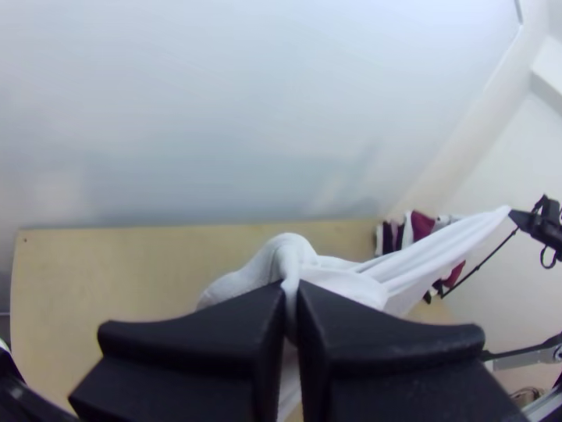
[request] Which one is more distant from the lens: pixel <474, 142> or pixel <275, 159>?
[reply] Pixel <474, 142>
[request] Would you say pixel <314, 209> lies more than 180 centimeters from where the camera is? Write 1 for yes and 0 for no.
[reply] 0
[request] How far is pixel <510, 255> from me, looking through this camera?
[reply] 101.0 centimeters
[request] Depth of pixel <414, 229> from the viewer?
[reply] 83.0 centimeters
[request] How far do you reckon pixel <246, 226> is from pixel <314, 209>?
[reply] 26.3 centimeters
